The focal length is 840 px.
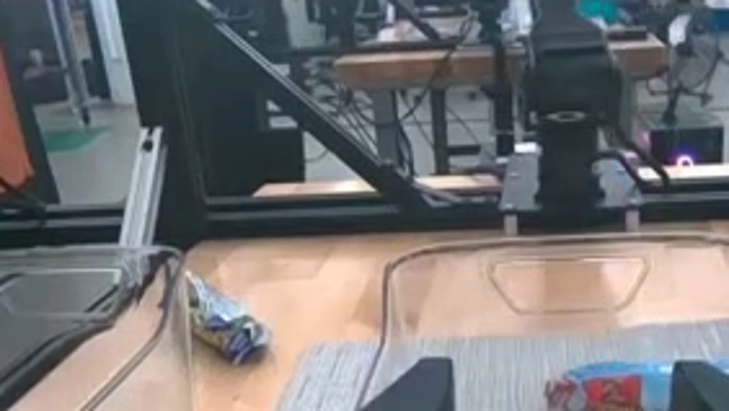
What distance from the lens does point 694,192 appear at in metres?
0.738

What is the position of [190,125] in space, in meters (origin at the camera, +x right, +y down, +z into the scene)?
(-0.151, -0.070, 0.788)

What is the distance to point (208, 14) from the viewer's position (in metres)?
0.764

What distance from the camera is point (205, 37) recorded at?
77.7 cm

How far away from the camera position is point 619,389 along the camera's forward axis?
0.418m

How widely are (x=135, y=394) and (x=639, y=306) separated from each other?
33.6 cm

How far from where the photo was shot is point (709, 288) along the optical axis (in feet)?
1.876

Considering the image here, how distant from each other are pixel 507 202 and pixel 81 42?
436.9 cm

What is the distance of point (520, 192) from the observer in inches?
29.39

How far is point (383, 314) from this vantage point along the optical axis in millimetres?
599

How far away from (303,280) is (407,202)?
0.455 ft

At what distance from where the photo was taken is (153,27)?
2.513 ft

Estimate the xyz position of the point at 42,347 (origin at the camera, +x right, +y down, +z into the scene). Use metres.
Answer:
(-0.217, 0.099, 0.608)

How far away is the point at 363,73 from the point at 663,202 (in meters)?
1.231

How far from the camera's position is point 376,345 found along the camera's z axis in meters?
0.552

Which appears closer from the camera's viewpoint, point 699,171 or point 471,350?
point 471,350

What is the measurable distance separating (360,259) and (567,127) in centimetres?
21.2

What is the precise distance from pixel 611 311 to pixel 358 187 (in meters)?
0.351

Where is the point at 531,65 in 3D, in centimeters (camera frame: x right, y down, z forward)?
(14.2, -11.8, 70.3)
